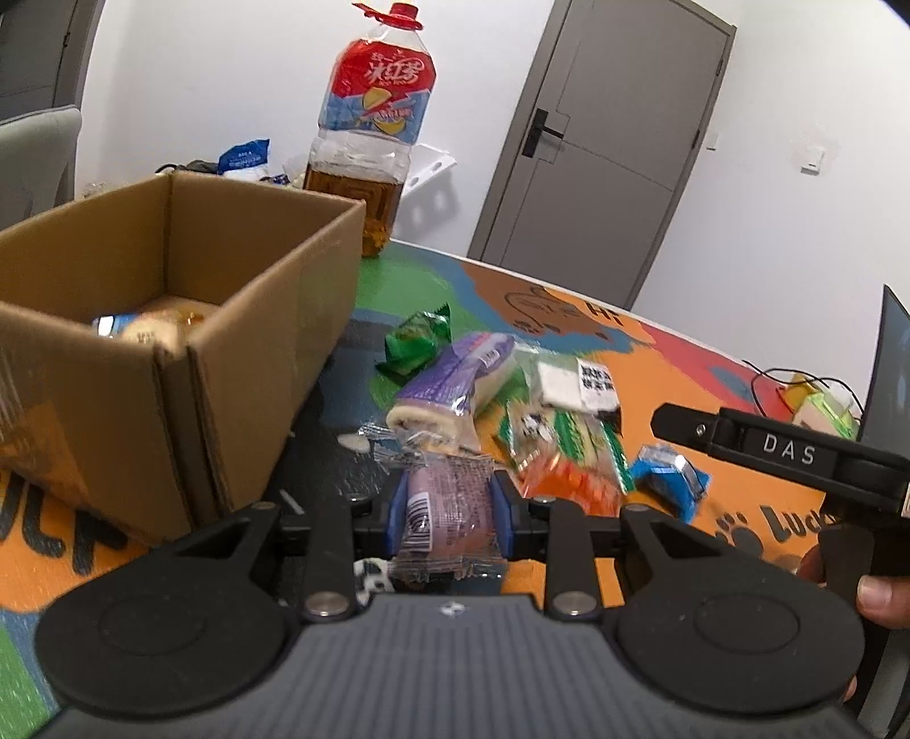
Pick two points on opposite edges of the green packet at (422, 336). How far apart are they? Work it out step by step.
Real span ≈ 6.1 cm
Edges: (380, 371), (450, 314)
Span in pixels = √((450 - 380)² + (371 - 314)²) = 90 px
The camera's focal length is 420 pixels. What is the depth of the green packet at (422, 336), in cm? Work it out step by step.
Distance from the camera = focal length × real span / span in pixels = 420 × 6.1 / 90 = 28.5 cm
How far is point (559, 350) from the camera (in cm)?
38.9
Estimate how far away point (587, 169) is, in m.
1.652
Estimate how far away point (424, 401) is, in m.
0.212
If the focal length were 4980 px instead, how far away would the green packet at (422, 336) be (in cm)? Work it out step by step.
Distance from the camera = focal length × real span / span in pixels = 4980 × 6.1 / 90 = 337.5 cm
